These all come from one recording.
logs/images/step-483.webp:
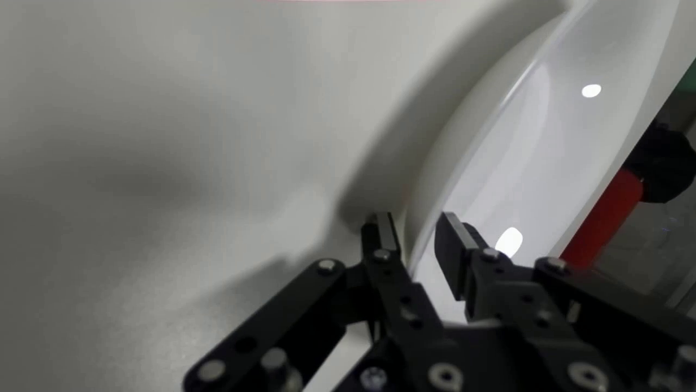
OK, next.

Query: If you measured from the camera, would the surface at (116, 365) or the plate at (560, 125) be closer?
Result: surface at (116, 365)
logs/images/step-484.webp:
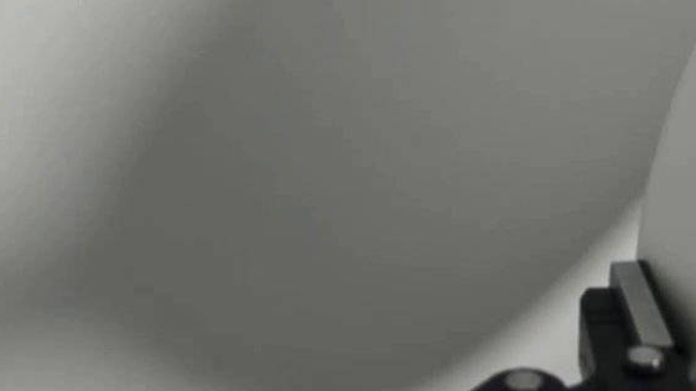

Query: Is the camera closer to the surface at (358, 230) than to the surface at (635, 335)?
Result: No
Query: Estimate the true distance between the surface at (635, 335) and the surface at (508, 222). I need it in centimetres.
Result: 16.8
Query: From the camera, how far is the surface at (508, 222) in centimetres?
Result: 30.2
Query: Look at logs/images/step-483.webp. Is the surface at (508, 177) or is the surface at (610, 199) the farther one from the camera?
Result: surface at (610, 199)
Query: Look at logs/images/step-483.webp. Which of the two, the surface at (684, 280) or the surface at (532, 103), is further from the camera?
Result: surface at (684, 280)
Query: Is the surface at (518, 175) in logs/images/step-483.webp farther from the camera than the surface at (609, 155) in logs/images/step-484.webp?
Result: No
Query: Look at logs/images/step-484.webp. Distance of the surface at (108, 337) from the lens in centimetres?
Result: 24.7
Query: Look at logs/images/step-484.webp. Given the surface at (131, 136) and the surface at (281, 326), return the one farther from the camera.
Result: surface at (281, 326)
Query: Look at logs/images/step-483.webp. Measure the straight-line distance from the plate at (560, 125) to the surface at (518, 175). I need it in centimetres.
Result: 4.2
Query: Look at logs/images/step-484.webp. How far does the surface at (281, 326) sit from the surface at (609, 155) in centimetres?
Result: 13.5
